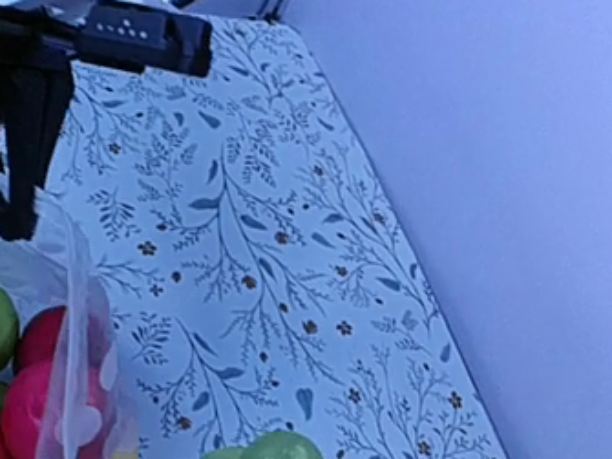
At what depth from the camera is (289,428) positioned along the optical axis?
53.4 cm

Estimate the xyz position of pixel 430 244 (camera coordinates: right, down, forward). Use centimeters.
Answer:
(14.8, 1.7, 73.3)

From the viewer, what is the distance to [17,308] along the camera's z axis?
1.215 feet

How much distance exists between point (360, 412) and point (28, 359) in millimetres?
330

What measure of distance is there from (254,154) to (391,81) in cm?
20.2

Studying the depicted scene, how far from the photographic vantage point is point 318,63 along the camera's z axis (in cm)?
88.9

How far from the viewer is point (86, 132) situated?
63.1cm

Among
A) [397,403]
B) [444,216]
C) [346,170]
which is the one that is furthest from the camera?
[346,170]

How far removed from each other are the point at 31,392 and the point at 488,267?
496mm

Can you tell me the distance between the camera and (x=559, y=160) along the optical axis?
0.581 metres

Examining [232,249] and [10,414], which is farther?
[232,249]

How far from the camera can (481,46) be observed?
648 millimetres

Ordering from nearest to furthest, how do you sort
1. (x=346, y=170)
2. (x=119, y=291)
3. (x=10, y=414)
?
(x=10, y=414) < (x=119, y=291) < (x=346, y=170)

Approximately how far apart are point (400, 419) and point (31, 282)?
380 millimetres

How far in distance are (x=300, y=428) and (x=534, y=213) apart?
0.315 meters

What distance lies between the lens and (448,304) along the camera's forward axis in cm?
71.2

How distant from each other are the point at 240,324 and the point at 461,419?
257 mm

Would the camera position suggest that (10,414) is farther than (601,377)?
No

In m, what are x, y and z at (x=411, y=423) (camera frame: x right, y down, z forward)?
(0.107, 0.192, 0.596)

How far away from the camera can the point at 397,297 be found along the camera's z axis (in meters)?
0.688

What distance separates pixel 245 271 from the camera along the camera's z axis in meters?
0.616

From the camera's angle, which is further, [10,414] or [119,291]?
[119,291]

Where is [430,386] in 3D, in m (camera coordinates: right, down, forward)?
(0.131, 0.164, 0.633)
